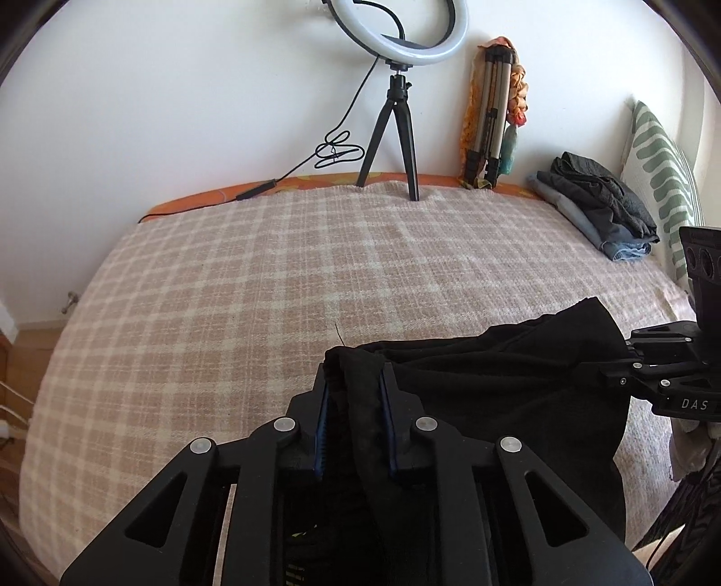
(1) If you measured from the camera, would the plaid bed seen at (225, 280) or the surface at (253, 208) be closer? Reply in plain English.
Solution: Between the plaid bed seen at (225, 280) and the surface at (253, 208), the one closer to the camera is the plaid bed seen at (225, 280).
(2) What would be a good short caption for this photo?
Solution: Robot grippers handle a piece of black cloth in a room with a ring light.
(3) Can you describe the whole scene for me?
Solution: A black gripper in the foreground holds a black cloth over a surface with a checked cover, while another black gripper at the right holds the cloth too. Behind them, a ring light on a small tripod and a folded tripod stand near a white wall. Some dark and blue folded clothes and a green-and-white patterned pillow are at the right.
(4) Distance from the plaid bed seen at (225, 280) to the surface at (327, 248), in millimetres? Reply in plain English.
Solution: Taking depth into account, the surface at (327, 248) and the plaid bed seen at (225, 280) are 114mm apart.
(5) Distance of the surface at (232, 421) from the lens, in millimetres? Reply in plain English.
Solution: The distance between the lens and the surface at (232, 421) is 159mm.
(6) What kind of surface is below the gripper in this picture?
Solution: It is a wide, bed-like surface covered with a pale pinkish-beige checked fabric.
